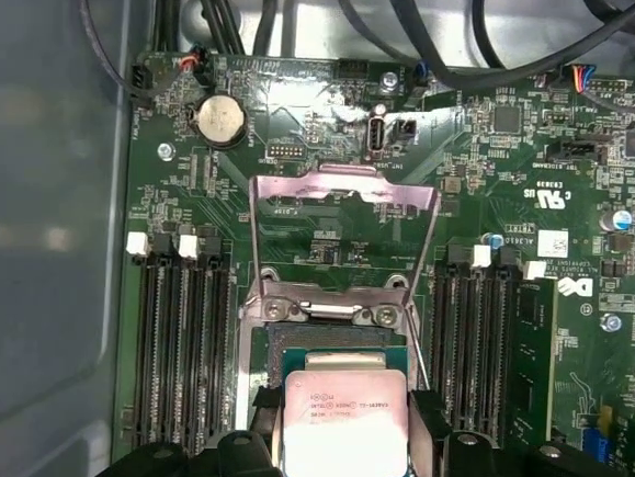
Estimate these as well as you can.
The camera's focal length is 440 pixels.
Give the depth of the spot at (235, 410) relative to the camera. Use m.
About 0.19 m

Give the depth of the spot at (441, 304) relative to the camera. Use m.
About 0.18 m

Give the depth of the spot at (360, 101) relative to the camera. Use m.
About 0.19 m

Give the depth of the spot at (587, 254) relative to the camera. Use m.
About 0.19 m

